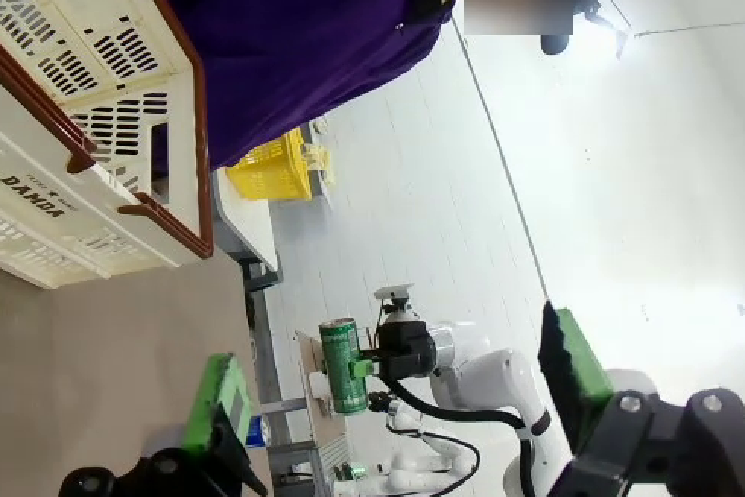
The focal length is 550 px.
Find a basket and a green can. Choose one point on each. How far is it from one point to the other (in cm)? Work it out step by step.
Basket: at (271, 172), depth ≈ 146.5 cm
Green can: at (339, 335), depth ≈ 74.7 cm
Gap across the image ≈ 33.6 cm
Depth gap = 146.5 - 74.7 = 71.8 cm
Total distance = sqrt(gap across the image^2 + depth gap^2) = sqrt(33.6^2 + 71.8^2) = 79.3 cm
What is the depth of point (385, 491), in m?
2.59
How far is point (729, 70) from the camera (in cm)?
432.9
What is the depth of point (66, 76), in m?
0.59
